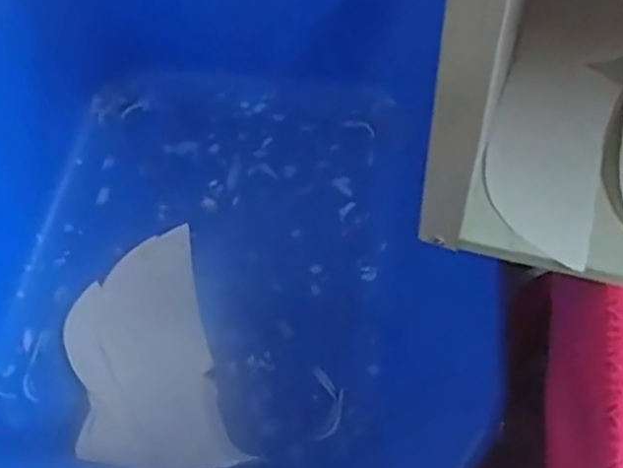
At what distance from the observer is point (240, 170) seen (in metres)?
0.78

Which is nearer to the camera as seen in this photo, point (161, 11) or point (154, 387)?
point (154, 387)

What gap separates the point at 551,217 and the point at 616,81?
4.01 inches

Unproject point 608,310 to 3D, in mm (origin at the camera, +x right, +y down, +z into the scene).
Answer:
(142, 37, 343)

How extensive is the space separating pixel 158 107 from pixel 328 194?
0.25m

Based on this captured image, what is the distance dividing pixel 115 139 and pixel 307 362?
367 millimetres

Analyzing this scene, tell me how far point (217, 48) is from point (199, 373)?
0.41 meters

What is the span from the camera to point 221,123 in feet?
2.77

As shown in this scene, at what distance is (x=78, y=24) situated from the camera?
2.640ft

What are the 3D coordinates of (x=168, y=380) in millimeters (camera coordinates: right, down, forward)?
(-130, 134, 642)

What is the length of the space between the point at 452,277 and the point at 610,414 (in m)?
0.38

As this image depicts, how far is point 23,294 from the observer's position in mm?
697

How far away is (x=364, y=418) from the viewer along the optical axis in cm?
62.7

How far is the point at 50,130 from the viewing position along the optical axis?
0.76 meters

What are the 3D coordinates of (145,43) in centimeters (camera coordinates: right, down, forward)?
(-19.9, -22.7, 85.0)

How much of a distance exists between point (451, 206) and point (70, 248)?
0.52m

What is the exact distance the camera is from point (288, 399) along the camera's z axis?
636mm

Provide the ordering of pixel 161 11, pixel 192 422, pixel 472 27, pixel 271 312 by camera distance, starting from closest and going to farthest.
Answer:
1. pixel 472 27
2. pixel 192 422
3. pixel 271 312
4. pixel 161 11

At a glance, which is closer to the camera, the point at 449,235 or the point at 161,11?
the point at 449,235

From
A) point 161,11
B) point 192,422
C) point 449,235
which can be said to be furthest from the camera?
point 161,11

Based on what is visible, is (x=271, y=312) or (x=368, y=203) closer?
(x=271, y=312)

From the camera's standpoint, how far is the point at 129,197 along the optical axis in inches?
31.36

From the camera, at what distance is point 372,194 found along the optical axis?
0.76 meters
